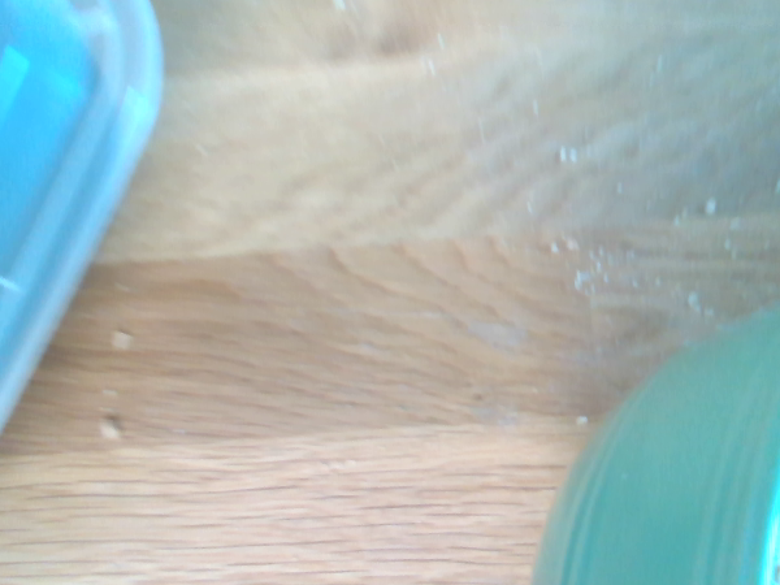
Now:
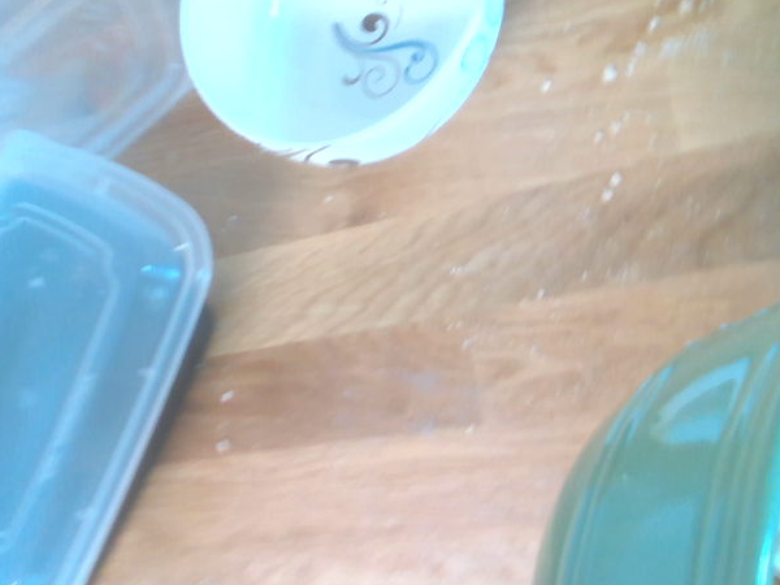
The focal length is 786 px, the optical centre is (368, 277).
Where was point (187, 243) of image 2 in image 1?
[110, 24]
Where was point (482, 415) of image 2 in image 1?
[604, 395]
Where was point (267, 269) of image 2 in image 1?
[213, 116]
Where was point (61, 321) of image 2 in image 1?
out of view
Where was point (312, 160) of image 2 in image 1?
out of view
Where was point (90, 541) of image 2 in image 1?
out of view
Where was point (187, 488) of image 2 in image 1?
[31, 503]
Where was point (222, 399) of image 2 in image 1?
[116, 344]
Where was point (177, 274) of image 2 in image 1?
[81, 90]
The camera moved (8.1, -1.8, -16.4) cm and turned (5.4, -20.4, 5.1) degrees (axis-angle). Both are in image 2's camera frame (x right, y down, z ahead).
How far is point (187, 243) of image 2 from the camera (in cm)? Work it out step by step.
In image 1: (110, 24)
Lens distortion: small
Without the rotation = (110, 24) rotated by (-5.4, 20.4, -5.1) degrees = (385, 125)
Disparity in x = 385 - 187 = 198 px
Pixels from centre = 385 - 368 = 17 px
Depth = (focal length * move right - pixels from centre * move ahead) / disparity = (786 * 8.1 - 17 * (-16.4)) / 198 = (6366.6 - (-278.8)) / 198 = 6645.4 / 198 = 33.6 cm
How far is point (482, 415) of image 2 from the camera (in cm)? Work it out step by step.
In image 1: (604, 395)
Lens distortion: small
Without the rotation = (604, 395) rotated by (-5.4, 20.4, -5.1) degrees = (989, 465)
Disparity in x = 989 - 482 = 507 px
Pixels from centre = 989 - 368 = 621 px
Depth = (focal length * move right - pixels from centre * move ahead) / disparity = (786 * 8.1 - 621 * (-16.4)) / 507 = (6366.6 - (-10184.4)) / 507 = 16551 / 507 = 32.6 cm
